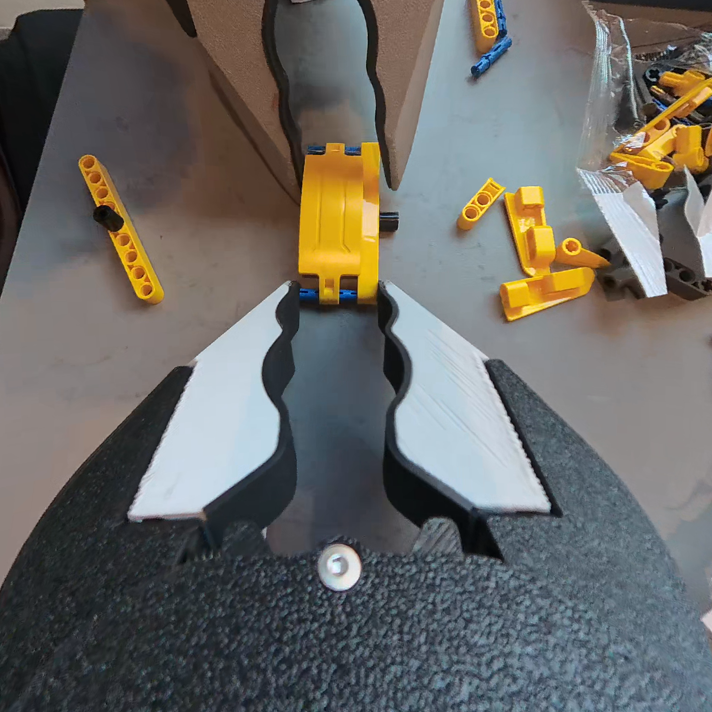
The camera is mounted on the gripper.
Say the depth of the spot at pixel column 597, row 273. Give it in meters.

0.156 m.

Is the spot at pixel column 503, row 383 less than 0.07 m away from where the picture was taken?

No.

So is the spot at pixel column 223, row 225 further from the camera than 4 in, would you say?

Yes.

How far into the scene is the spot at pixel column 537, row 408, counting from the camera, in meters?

0.085 m.

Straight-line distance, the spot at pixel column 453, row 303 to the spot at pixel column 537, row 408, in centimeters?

7.6 cm.

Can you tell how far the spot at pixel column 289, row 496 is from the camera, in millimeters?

78 mm.

